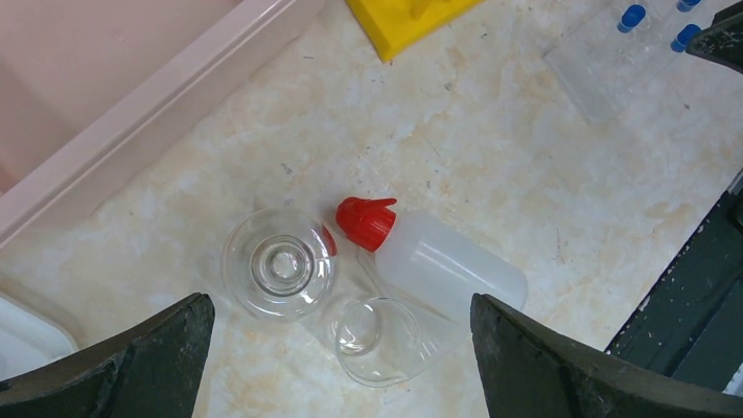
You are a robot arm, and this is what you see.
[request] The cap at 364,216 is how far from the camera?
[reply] About 31.6 cm.
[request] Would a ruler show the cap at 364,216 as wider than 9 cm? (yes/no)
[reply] no
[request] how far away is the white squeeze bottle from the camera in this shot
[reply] That's 32.1 cm.
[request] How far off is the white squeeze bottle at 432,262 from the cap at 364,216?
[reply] Around 5.8 cm.
